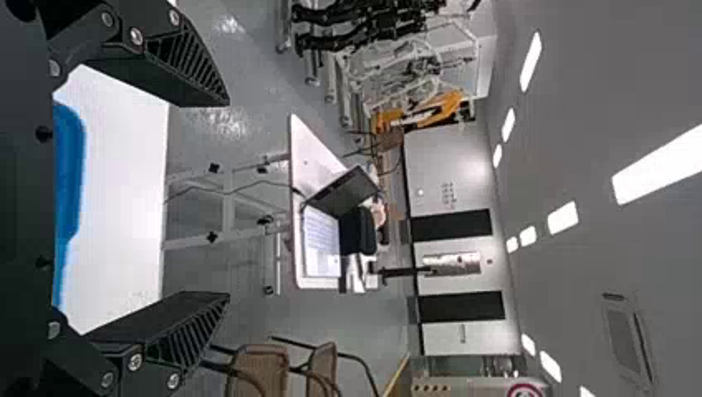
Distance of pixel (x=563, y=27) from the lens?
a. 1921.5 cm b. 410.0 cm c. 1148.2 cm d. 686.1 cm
b.
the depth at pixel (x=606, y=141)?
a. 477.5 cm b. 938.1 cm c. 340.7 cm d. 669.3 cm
c.
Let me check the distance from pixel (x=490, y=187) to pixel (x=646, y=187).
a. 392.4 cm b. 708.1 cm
b.
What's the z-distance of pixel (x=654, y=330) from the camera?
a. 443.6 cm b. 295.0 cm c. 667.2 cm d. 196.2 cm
b.
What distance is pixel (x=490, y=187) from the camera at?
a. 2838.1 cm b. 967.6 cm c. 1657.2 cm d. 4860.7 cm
b.
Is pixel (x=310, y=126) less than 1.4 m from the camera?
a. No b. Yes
a.
